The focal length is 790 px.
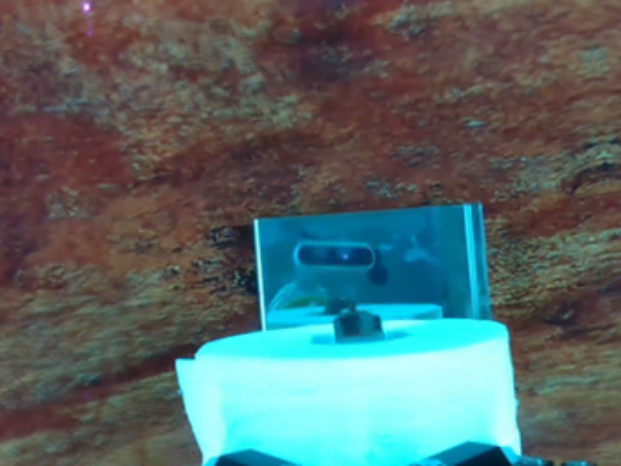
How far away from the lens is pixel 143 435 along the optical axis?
1.191 feet

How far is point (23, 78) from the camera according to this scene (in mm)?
367

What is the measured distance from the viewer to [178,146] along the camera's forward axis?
0.36 metres

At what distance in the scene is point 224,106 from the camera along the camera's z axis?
0.36 meters

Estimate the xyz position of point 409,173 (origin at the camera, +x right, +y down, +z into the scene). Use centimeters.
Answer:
(4.5, -2.7, 35.8)

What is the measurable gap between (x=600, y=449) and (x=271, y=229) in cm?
18.0

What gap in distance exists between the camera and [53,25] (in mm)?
366

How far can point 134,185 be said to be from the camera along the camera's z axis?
36.4 cm

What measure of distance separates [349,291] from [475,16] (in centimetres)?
13.6

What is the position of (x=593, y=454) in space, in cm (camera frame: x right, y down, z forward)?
(12.9, 10.1, 35.3)

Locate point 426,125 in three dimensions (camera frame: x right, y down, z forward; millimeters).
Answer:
(53, -49, 358)

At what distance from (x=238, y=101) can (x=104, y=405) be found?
15.0 centimetres

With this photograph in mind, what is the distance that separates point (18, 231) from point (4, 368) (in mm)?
62

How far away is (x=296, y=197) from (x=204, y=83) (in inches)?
2.59

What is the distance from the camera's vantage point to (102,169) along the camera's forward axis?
365 mm

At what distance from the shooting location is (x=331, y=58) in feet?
1.18

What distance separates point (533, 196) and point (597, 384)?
0.297 feet

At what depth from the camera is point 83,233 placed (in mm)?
365
